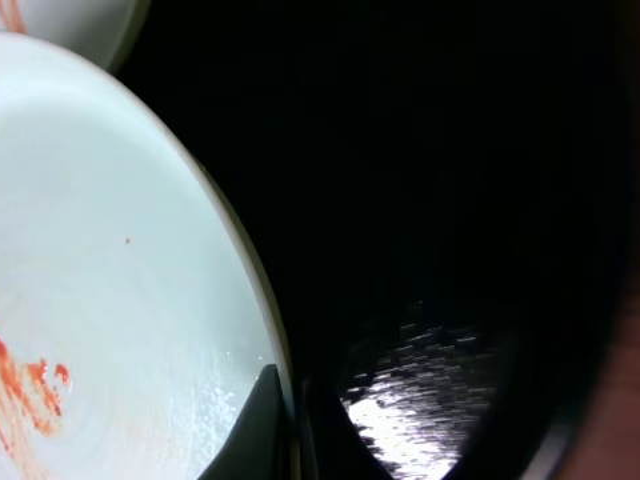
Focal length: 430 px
- What's the camera's distance to the surface at column 203, row 350, in meters?
- 0.106m
- What's the camera's distance to the surface at column 131, row 30, in meters?
- 0.151m
- What's the camera's distance to the surface at column 184, row 374, in meters?
- 0.108m
